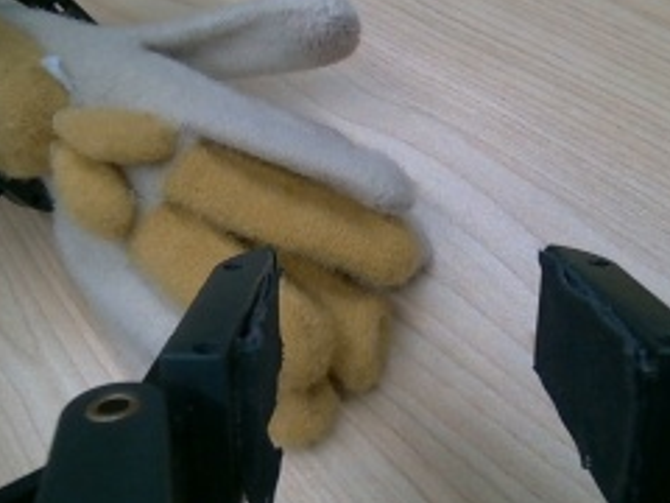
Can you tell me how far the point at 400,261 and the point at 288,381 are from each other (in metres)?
0.041

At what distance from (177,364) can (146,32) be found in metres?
0.136

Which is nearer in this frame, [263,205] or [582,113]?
[263,205]

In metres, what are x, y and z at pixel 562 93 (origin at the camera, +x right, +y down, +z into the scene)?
(0.073, -0.050, 0.190)

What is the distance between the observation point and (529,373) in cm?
15.2

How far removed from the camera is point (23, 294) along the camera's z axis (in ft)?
0.649

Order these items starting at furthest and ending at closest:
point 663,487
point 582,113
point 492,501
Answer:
point 582,113 > point 492,501 > point 663,487

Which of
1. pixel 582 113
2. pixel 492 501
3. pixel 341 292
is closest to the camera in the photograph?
pixel 492 501

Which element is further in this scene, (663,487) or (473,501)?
(473,501)

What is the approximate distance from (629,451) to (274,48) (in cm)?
13.5

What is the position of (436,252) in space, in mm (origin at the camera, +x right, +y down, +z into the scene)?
(29, 0, 173)

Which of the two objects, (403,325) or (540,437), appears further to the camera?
(403,325)

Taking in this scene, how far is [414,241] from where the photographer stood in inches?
6.32

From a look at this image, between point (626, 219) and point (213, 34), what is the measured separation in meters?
0.126

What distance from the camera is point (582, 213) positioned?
16.9 cm

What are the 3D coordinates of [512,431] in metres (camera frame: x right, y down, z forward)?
(0.043, 0.044, 0.146)

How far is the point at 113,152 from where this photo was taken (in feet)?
0.523

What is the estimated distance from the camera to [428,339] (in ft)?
0.530

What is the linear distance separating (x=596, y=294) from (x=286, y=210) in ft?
0.293

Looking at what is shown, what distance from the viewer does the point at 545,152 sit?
0.181 metres

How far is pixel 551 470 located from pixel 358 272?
0.067m

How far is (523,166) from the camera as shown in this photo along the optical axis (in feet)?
0.593

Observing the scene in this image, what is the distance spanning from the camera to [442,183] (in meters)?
0.184
